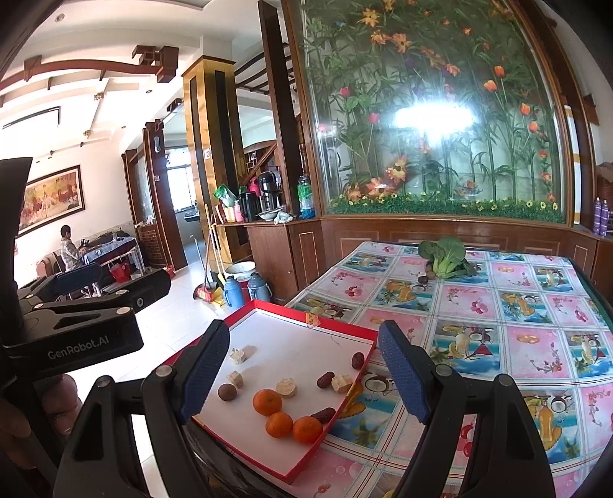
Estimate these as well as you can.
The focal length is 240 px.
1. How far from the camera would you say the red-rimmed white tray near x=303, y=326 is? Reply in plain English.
It's 39.5 cm away.
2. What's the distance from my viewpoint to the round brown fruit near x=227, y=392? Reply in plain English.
Estimated at 24.9 cm.
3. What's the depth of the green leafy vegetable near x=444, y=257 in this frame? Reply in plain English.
The green leafy vegetable near x=444, y=257 sits about 47.4 cm away.
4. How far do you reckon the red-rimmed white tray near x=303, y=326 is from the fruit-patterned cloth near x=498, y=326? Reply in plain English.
35.0 cm
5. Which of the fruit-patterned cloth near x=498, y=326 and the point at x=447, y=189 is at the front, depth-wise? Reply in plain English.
The fruit-patterned cloth near x=498, y=326 is the nearer one.
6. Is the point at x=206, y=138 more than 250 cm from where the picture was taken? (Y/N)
N
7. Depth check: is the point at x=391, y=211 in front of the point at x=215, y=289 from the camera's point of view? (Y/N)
Y
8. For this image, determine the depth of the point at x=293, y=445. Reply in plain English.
Maybe 18.7 cm.
